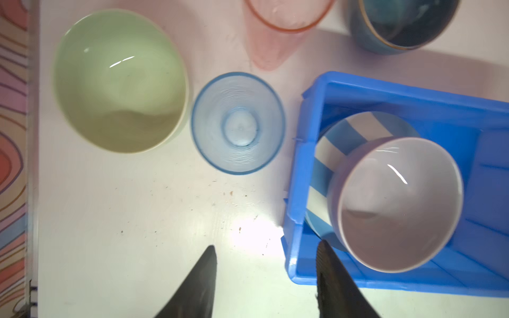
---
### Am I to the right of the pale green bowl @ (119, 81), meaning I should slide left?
Yes.

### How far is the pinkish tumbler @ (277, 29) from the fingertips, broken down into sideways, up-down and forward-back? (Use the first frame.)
2.0 centimeters to the right, 10.9 centimeters up and 11.7 centimeters forward.

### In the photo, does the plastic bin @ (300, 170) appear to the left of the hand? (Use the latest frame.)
No.

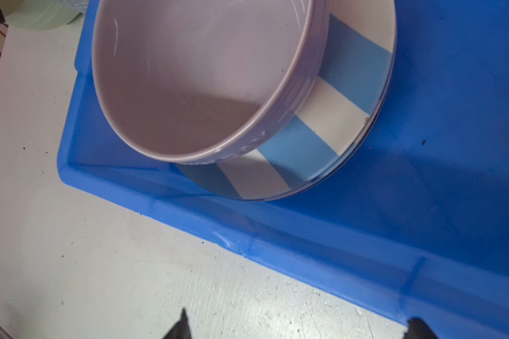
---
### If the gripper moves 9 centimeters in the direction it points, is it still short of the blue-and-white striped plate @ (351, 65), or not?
Yes.

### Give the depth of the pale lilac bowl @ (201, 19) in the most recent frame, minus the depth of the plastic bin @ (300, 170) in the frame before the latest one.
4.1 centimeters.

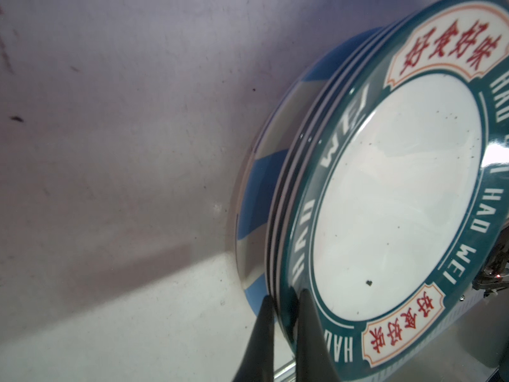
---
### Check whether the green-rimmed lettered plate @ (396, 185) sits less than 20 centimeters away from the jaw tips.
Yes.

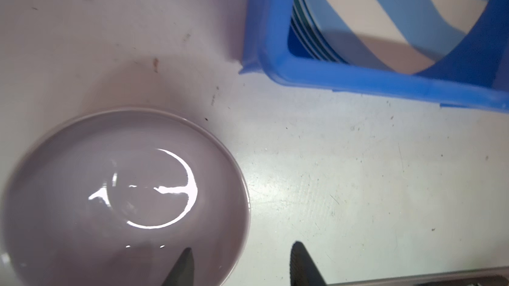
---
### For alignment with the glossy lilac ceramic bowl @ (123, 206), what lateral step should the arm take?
9.7 centimeters to the left.

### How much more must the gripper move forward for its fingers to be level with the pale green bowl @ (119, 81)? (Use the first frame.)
23.3 centimeters.

